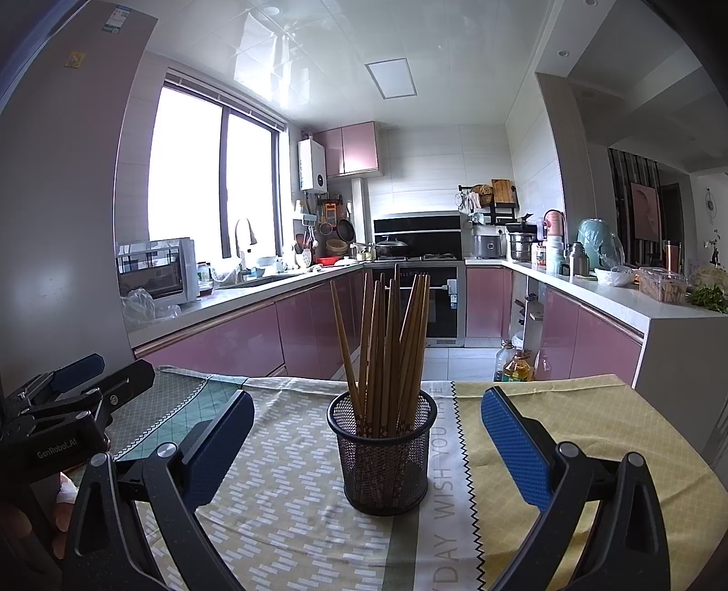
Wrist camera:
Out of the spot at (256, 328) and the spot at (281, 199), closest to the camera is the spot at (256, 328).
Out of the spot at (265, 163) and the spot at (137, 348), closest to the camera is the spot at (137, 348).
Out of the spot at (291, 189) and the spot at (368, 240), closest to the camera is the spot at (291, 189).
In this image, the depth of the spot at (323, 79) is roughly 1.51 metres.
